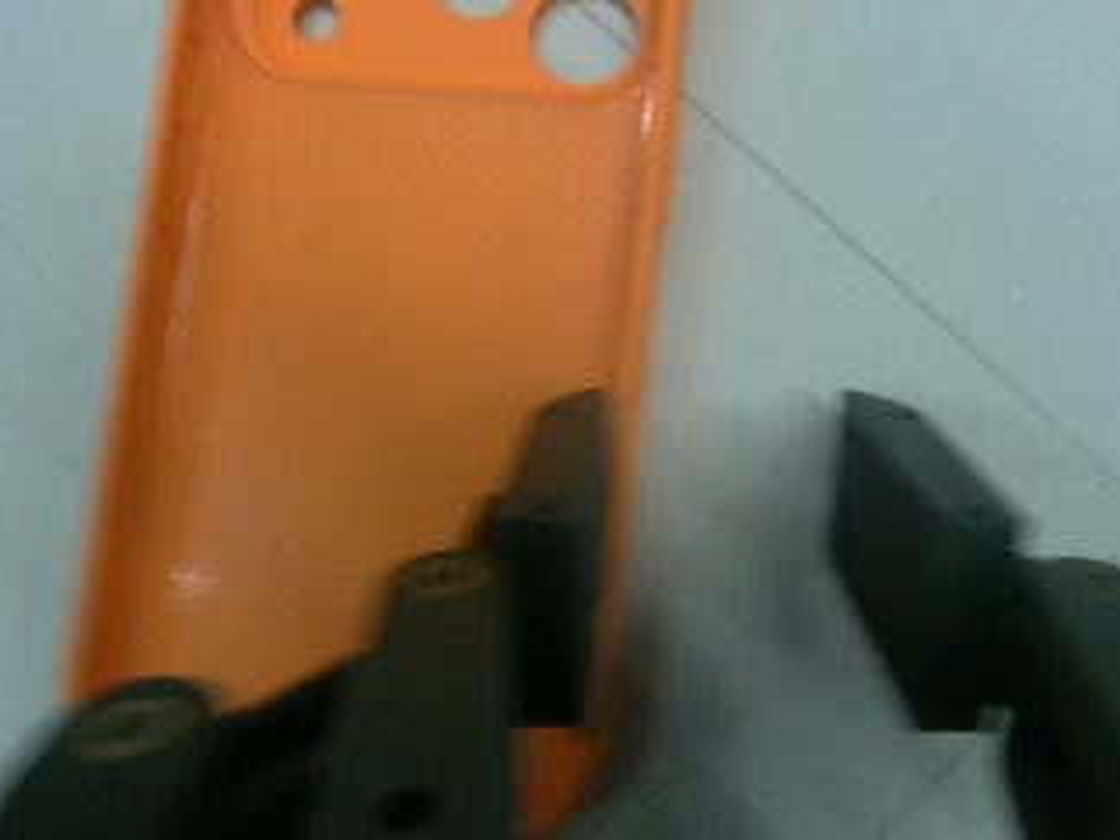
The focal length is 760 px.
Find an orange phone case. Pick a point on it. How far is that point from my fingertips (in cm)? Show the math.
Where the fingertips would meet: at (713, 463), depth: about 11.2 cm
Orange phone case: at (404, 204), depth: about 11.8 cm
Forward = object depth - fingertip depth = 11.8 - 11.2 = 0.6 cm
Right of the fingertips: about -4.7 cm
Down from the fingertips: about -4.0 cm
Distance = sqrt(forward^2 + right^2 + down^2) = sqrt(0.6^2 + (-4.7)^2 + (-4.0)^2) = 6.2 cm
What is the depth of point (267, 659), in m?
0.098
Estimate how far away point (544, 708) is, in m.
0.074
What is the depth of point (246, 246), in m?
0.119
